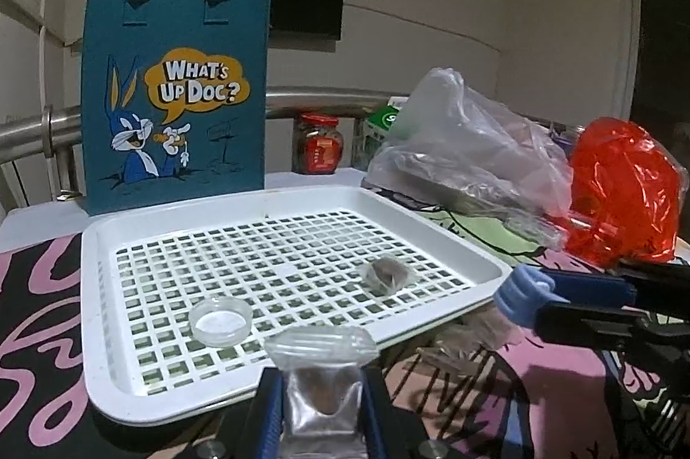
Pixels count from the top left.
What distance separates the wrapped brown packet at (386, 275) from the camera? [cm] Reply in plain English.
The distance from the camera to the wrapped brown packet at (386, 275) is 28.1 cm.
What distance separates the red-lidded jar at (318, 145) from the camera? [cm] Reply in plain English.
The distance from the camera to the red-lidded jar at (318, 145) is 60.3 cm.
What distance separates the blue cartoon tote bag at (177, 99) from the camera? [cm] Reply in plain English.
The distance from the camera to the blue cartoon tote bag at (177, 99) is 43.6 cm.
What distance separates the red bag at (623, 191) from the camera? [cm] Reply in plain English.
The distance from the camera to the red bag at (623, 191) is 36.7 cm.
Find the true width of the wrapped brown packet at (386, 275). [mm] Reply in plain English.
The real-world width of the wrapped brown packet at (386, 275) is close to 36 mm.
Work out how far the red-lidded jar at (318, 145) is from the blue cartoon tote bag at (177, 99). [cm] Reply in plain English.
Going straight from the red-lidded jar at (318, 145) to the blue cartoon tote bag at (177, 99) covers 25.1 cm.
